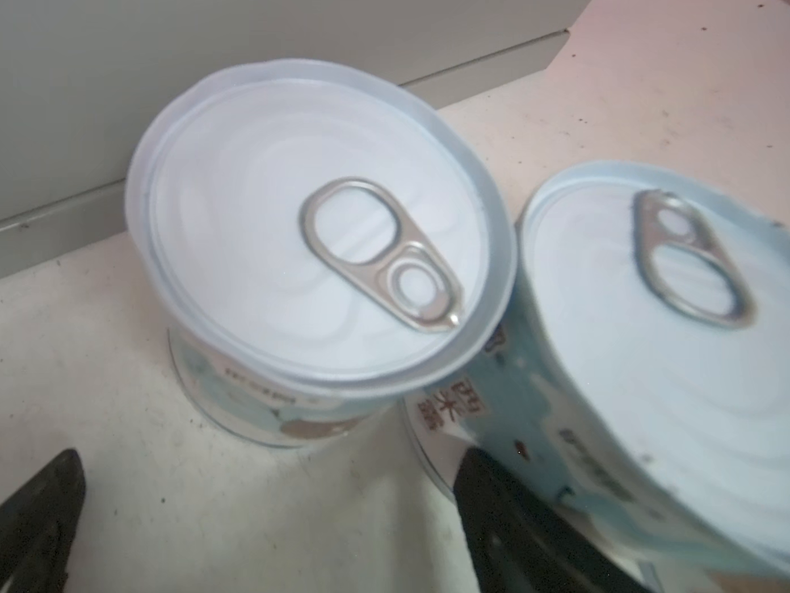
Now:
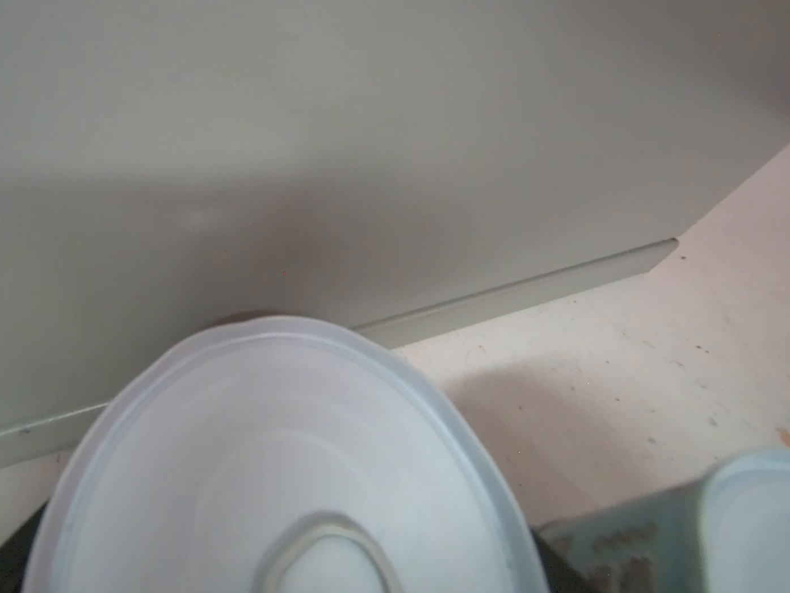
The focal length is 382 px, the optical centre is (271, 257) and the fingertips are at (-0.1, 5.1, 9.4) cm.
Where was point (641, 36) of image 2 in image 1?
out of view
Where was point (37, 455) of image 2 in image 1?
[35, 263]
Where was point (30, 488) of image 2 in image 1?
[41, 287]
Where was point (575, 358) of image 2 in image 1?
[489, 137]
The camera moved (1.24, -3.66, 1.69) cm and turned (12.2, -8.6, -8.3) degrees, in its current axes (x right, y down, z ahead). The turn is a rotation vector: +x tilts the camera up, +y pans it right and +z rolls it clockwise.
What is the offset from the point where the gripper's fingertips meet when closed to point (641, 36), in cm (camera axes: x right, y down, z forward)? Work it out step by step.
Match in image 1: out of view, so can't triangulate
Estimated depth ≈ 7.7 cm
Right of the camera ≈ 7.5 cm
Down from the camera ≈ -4.2 cm
Offset = (right, down, depth) - fingertips = (7.5, -4.2, 7.7) - (-0.1, 5.1, 9.4) = (7.6, -9.3, -1.7) cm
Between the fingers? no
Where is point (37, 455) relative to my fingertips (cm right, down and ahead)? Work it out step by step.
Match in image 1: (35, 263)
Lens distortion: small, but non-square pixels can throw off triangulation
Estimated depth ≈ 11.4 cm
Right of the camera ≈ -7.0 cm
Down from the camera ≈ 5.5 cm
Offset = (right, down, depth) - fingertips = (-7.0, 5.5, 11.4) - (-0.1, 5.1, 9.4) = (-6.9, 0.4, 2.0) cm
Between the fingers? no
